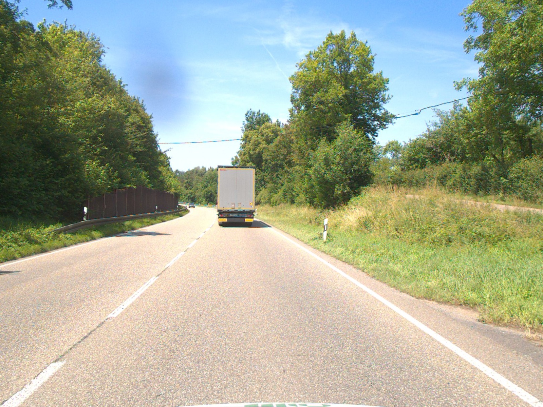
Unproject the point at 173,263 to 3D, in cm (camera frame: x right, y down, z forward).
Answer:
(-248, 145, 1384)

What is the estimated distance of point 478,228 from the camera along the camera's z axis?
15771 millimetres

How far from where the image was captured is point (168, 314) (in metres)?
7.56

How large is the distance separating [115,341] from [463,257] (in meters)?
7.16

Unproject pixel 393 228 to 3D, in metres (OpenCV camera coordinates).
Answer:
(4.59, 0.90, 20.73)

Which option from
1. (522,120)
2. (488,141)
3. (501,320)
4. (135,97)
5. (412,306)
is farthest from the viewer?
(135,97)

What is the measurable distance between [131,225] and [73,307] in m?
26.4

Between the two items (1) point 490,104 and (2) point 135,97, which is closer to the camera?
(1) point 490,104

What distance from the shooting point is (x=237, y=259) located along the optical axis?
15.1m

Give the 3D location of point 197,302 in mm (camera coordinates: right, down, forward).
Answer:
(-1145, 1463, 8488)

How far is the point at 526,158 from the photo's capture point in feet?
99.0

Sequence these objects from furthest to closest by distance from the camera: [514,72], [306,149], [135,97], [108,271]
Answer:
[135,97]
[306,149]
[514,72]
[108,271]

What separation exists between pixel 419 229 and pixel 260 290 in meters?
11.5

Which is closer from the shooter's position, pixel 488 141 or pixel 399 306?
pixel 399 306

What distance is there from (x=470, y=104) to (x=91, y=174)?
24159 mm

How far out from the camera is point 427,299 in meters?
9.00

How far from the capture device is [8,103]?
2358cm

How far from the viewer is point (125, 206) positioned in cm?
4306

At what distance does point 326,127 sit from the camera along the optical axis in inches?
2047

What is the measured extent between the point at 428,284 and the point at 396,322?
2.78m

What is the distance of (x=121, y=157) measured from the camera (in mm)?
50746

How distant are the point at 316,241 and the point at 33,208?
13256 millimetres

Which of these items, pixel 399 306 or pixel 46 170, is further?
pixel 46 170
